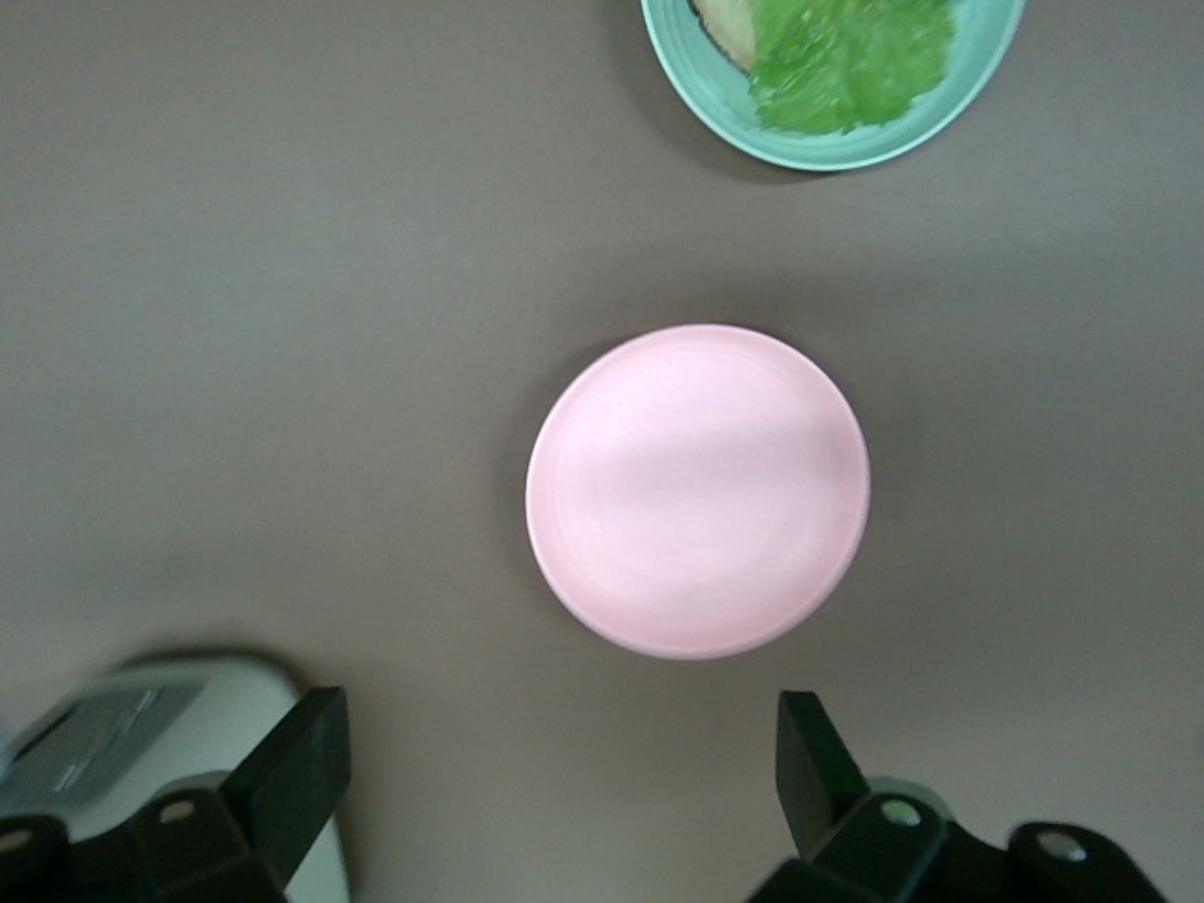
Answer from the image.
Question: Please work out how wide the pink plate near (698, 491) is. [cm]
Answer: My estimate is 20.2 centimetres.

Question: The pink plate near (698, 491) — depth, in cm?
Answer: I'd estimate 44.5 centimetres.

